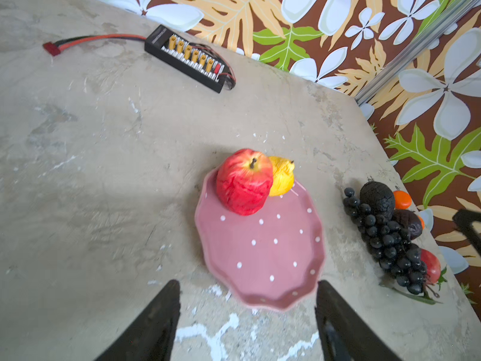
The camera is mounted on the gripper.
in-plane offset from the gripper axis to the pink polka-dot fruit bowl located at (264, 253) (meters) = 0.02 right, 0.11 down
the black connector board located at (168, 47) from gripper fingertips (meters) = 0.39
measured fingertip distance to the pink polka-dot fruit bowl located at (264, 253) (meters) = 0.17
